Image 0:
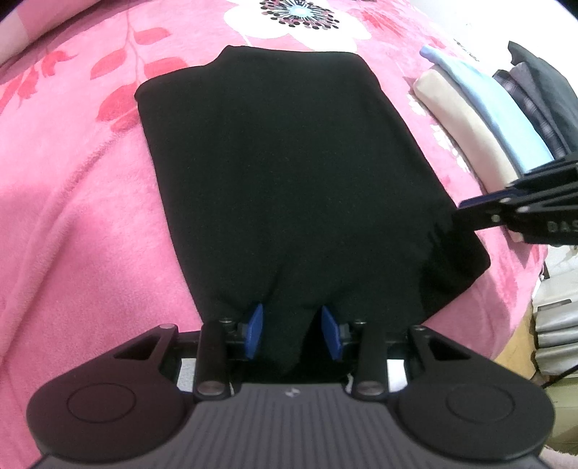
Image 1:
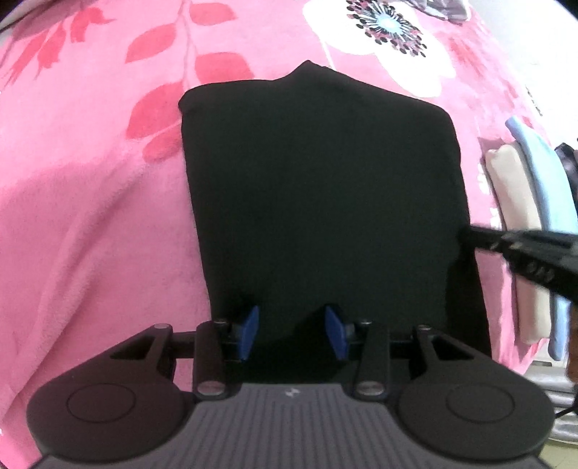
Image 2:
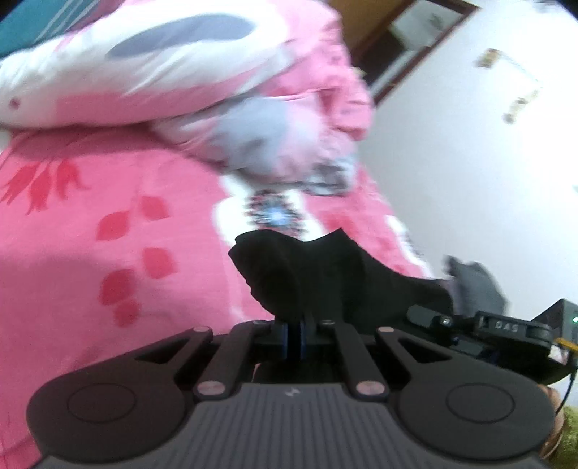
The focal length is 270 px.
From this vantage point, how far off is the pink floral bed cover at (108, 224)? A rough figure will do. Approx. 0.29 m.
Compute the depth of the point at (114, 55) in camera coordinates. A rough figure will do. Approx. 0.21 m.
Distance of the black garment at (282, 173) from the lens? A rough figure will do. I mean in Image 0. Approx. 0.16 m.
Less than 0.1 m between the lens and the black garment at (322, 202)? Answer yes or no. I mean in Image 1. No.
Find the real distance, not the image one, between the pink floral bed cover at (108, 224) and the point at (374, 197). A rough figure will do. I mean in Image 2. Approx. 0.83 m.
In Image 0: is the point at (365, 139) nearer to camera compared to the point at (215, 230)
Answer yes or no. No.
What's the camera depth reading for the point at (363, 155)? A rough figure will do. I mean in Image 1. Approx. 0.17 m.
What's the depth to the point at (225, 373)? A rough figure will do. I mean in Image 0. Approx. 0.06 m.
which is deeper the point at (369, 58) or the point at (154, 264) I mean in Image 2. The point at (369, 58).
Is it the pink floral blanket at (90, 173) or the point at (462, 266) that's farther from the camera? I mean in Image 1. The point at (462, 266).
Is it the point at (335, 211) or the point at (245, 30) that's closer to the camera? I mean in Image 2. The point at (245, 30).
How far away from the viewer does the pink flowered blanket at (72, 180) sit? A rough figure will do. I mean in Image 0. Approx. 0.13 m.
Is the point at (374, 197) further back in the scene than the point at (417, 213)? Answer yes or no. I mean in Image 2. No.
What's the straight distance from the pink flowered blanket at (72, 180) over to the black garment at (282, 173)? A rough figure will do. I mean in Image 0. Approx. 0.14 m.
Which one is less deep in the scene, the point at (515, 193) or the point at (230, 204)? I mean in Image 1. The point at (230, 204).
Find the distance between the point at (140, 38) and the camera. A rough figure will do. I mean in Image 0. Approx. 0.19 m.
